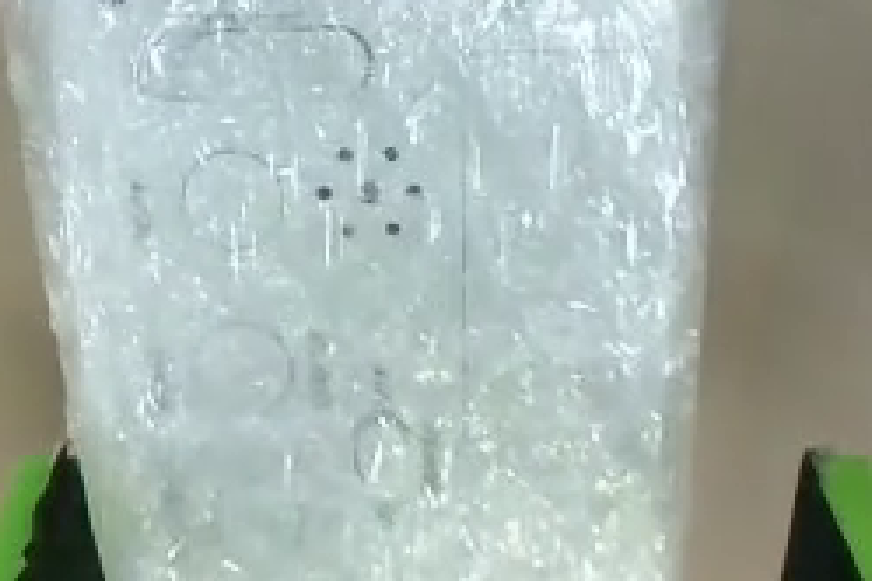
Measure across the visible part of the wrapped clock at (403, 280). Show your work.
Actual size ≈ 7.6 cm
Endpoints: (39, 251), (703, 304)
Size in the image = √((703 − 39)² + (304 − 251)²) = 666 px
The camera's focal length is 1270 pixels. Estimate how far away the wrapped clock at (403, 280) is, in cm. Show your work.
Depth = focal length × actual size ÷ size in the image = 1270 × 7.6 ÷ 666 = 14.5 cm
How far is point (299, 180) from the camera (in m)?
0.137
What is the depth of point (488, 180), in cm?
13.6
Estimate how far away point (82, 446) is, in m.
0.147
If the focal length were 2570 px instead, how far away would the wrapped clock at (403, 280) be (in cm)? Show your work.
Depth = focal length × actual size ÷ size in the image = 2570 × 7.6 ÷ 666 = 29.3 cm
